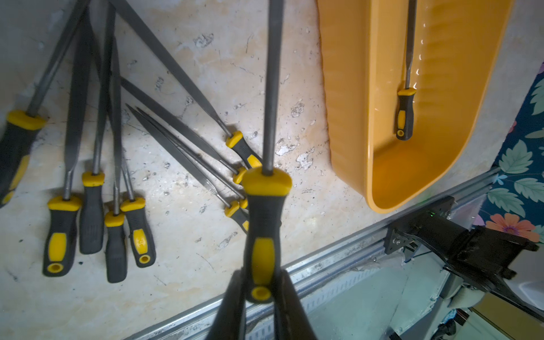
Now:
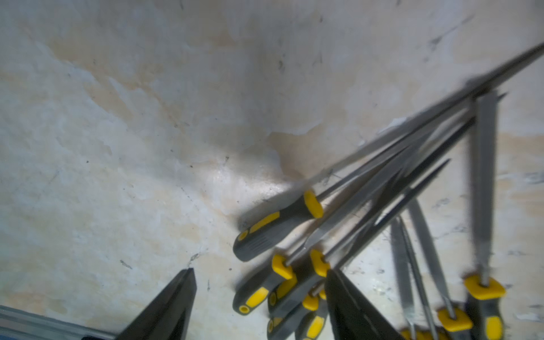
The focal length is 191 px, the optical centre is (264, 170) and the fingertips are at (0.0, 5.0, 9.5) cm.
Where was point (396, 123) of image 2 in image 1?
[58, 18]
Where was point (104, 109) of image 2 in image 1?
out of view
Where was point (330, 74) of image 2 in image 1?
out of view
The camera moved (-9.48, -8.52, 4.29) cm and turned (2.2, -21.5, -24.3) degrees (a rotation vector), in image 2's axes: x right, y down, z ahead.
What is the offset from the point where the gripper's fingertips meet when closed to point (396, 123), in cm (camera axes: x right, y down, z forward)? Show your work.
In image 1: (58, 18)
Lens distortion: small
Corrected for the turn = (58, 18) rotated by (-2.2, 21.5, 24.3) degrees = (229, 16)
Disparity in x = 229 - 396 = -167 px
Pixels from centre = 229 - 264 = -35 px
Depth = (focal length * move right - pixels from centre * move ahead) / disparity = (191 * (-9.48) - (-35) * 4.29) / (-167) = (-1810.68 - (-150.15)) / (-167) = -1660.53 / (-167) = 9.9 cm
Right of the camera = (x - centre x) * depth / focal length = (396 - 264) * 9.9 / 191 = 6.8 cm
Down from the camera = (y - centre y) * depth / focal length = (123 - 170) * 9.9 / 191 = -2.4 cm
Offset = (right, down, depth) - fingertips = (6.8, -2.4, 9.9) - (0.0, 5.0, 9.5) = (6.8, -7.4, 0.4) cm
Between the fingers? no
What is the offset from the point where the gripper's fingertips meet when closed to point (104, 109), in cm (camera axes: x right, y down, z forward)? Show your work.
In image 1: out of view, so can't triangulate
Depth by eye ≈ 11.2 cm
Right of the camera ≈ -9.4 cm
Down from the camera ≈ -3.4 cm
Offset = (right, down, depth) - fingertips = (-9.4, -3.4, 11.2) - (0.0, 5.0, 9.5) = (-9.4, -8.4, 1.7) cm
Between the fingers? no
